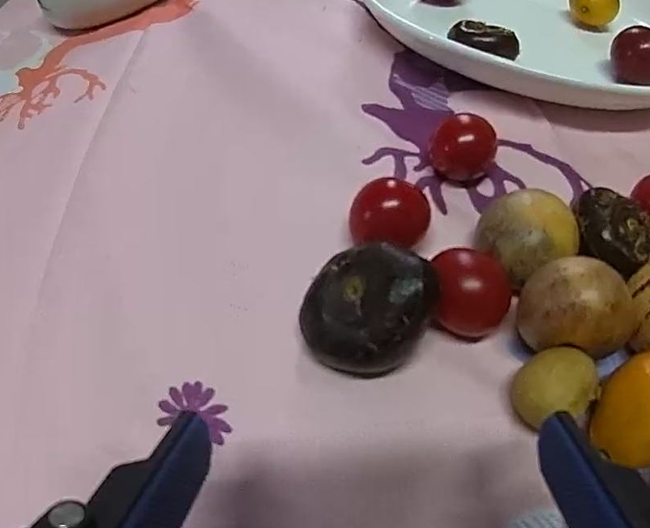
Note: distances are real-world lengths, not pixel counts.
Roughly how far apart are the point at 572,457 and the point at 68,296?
19.2 cm

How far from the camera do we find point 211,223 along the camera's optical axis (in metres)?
0.210

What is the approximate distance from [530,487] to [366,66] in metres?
0.239

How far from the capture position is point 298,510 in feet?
0.458

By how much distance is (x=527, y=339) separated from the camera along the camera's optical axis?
15.6 cm

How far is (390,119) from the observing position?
246 millimetres

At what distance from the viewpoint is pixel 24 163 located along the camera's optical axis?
0.806 ft

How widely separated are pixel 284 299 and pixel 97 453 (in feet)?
0.294

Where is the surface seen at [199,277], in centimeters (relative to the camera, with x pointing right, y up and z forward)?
(-5.0, -0.5, 19.4)

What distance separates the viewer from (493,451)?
147 millimetres

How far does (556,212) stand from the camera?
0.169 metres

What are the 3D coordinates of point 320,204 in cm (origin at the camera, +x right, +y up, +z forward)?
(-0.2, 2.5, 21.2)

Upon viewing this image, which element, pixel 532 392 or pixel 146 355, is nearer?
pixel 532 392

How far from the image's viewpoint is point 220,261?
198 mm

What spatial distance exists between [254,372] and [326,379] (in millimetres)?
25

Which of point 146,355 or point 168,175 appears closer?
point 146,355

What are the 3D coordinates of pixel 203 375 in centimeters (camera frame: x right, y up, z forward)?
(-4.3, -3.9, 16.9)

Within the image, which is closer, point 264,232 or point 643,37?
point 264,232

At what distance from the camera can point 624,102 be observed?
0.218 meters

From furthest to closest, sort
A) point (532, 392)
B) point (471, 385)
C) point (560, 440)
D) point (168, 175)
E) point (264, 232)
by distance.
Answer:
point (168, 175) > point (264, 232) > point (471, 385) > point (532, 392) > point (560, 440)

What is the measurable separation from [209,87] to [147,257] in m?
0.122

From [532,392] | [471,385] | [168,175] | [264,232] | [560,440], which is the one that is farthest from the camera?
[168,175]

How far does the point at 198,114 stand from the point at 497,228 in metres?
0.170
